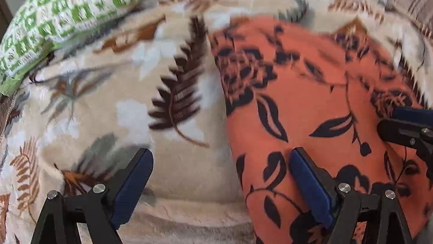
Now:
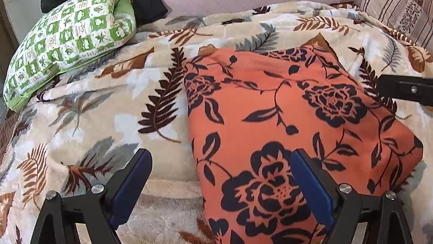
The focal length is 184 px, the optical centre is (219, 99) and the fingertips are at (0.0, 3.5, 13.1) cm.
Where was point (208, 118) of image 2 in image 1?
[265, 129]
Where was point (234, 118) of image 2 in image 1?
[302, 129]
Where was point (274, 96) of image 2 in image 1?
[346, 97]
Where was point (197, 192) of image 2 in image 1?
[236, 220]
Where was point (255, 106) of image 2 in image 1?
[327, 111]
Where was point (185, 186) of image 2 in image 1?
[220, 212]
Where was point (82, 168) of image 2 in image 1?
[78, 176]
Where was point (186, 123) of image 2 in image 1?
[217, 119]
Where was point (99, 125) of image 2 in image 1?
[98, 115]
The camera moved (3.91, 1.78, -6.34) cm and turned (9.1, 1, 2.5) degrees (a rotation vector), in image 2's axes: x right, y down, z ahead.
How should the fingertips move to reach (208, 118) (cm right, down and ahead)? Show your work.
In image 1: (265, 129)
Lens distortion: small
Without the rotation = (265, 129) rotated by (-9.1, -1, -2.5) degrees = (265, 158)
Disparity in x = 265 - 208 = 57 px
Pixels from centre = 265 - 219 = 46 px
Depth = (focal length · move right - pixels from centre · move ahead) / disparity = (184 · 3.91 - 46 · (-6.34)) / 57 = (719.44 - (-291.64)) / 57 = 1011.08 / 57 = 17.7 cm
Right of the camera = (x - centre x) · depth / focal length = (208 - 219) · 17.7 / 184 = -1.1 cm
Down from the camera = (y - centre y) · depth / focal length = (118 - 99) · 17.7 / 184 = 1.8 cm
From the fingertips = (right, down, depth) - fingertips = (-1.1, 1.8, 17.7) - (0.0, 3.5, 13.1) = (-1.1, -1.7, 4.6) cm
Is that point where the fingertips would close? no
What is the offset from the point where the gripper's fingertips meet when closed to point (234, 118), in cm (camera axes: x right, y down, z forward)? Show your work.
In image 1: (302, 129)
Lens distortion: small
Without the rotation = (302, 129) rotated by (-9.1, -1, -2.5) degrees = (303, 156)
Disparity in x = 303 - 234 = 69 px
Pixels from centre = 303 - 219 = 84 px
Depth = (focal length · move right - pixels from centre · move ahead) / disparity = (184 · 3.91 - 84 · (-6.34)) / 69 = (719.44 - (-532.56)) / 69 = 1252 / 69 = 18.1 cm
Right of the camera = (x - centre x) · depth / focal length = (234 - 219) · 18.1 / 184 = 1.5 cm
Down from the camera = (y - centre y) · depth / focal length = (118 - 99) · 18.1 / 184 = 1.9 cm
From the fingertips = (right, down, depth) - fingertips = (1.5, 1.9, 18.1) - (0.0, 3.5, 13.1) = (1.5, -1.6, 5.0) cm
Is that point where the fingertips would close? no
